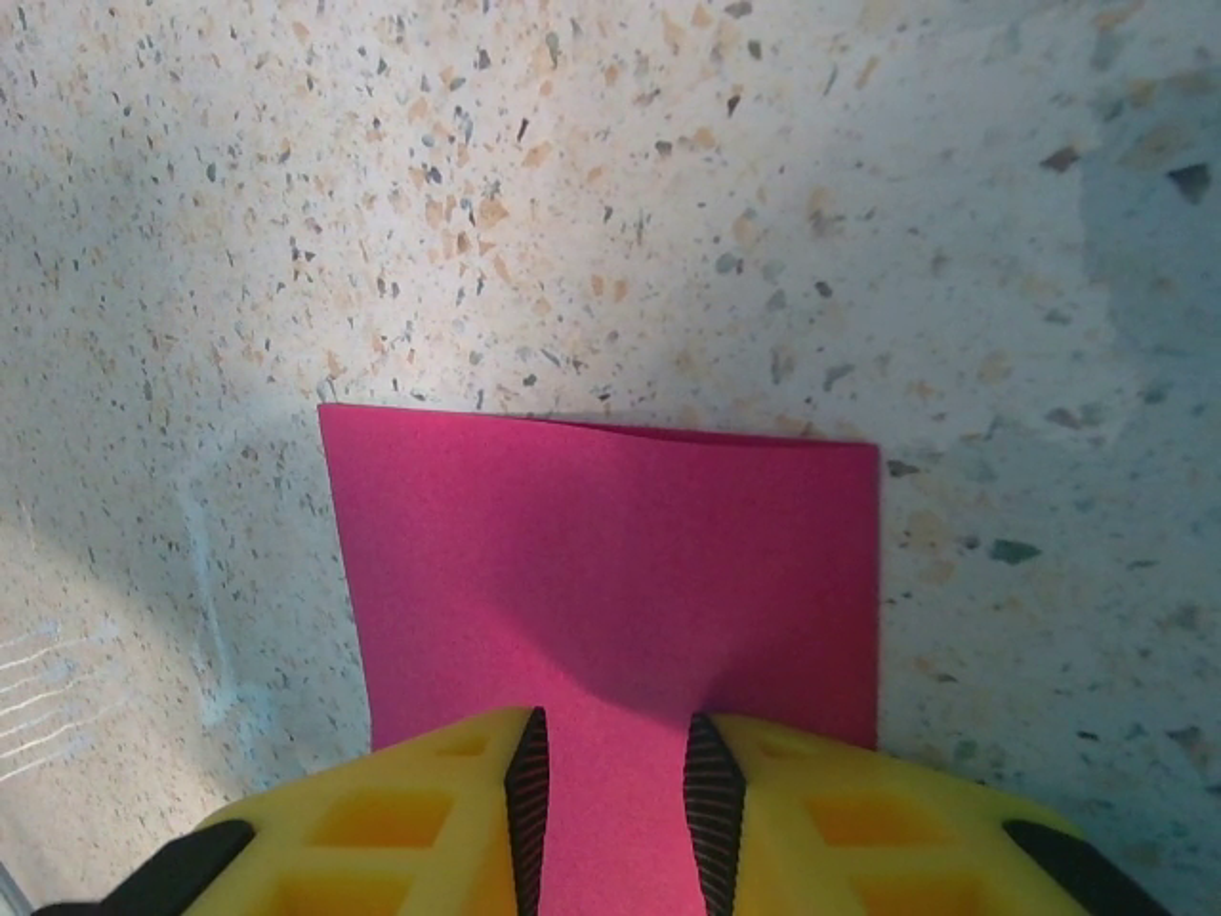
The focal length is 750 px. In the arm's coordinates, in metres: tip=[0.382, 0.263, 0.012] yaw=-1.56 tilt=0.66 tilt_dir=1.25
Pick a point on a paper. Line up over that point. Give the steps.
Paper: at (624, 581)
Going straight down, the gripper lands at: (648, 723)
Offset right in the picture ≈ -0.003 m
Offset up in the picture ≈ 0.019 m
Picture right, in the arm's axes = (cos(yaw), sin(yaw)) = (cos(-1.56), sin(-1.56)) = (0.011, -1.000)
Picture up, in the arm's axes = (-sin(yaw), cos(yaw)) = (1.000, 0.011)
Move = offset right × picture right + offset up × picture up = -0.003 × (0.011, -1.000) + 0.019 × (1.000, 0.011) = (0.019, 0.003) m
Target = tip + move = (0.382, 0.263) + (0.019, 0.003) = (0.401, 0.266) m
Distance to move = √(0.019² + 0.003²) = 0.019 m
Lined up before moving (within 0.02 m)? 0.019 < 0.02, so yes
